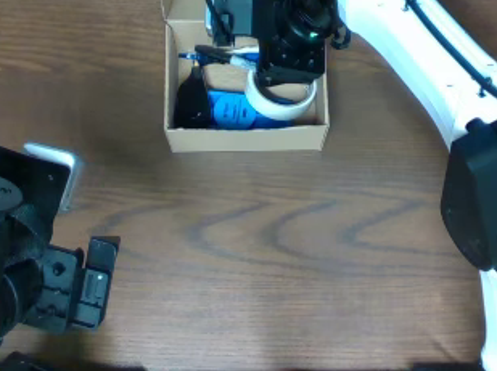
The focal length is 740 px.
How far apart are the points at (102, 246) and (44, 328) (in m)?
0.072
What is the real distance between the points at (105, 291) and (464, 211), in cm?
27.0
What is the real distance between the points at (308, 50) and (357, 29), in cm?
16.1
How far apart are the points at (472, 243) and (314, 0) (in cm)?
24.7
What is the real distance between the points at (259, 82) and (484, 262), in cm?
37.9
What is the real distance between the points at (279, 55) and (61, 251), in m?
0.333
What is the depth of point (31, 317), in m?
0.536
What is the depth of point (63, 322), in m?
0.532
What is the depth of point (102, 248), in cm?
54.5
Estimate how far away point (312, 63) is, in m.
0.778
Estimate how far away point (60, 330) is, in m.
0.534
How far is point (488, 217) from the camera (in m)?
0.506
